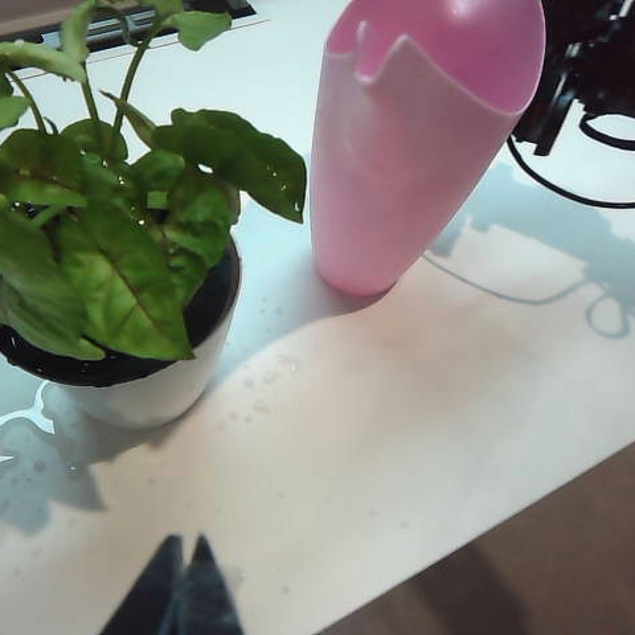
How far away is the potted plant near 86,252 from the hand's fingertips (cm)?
14.8 centimetres
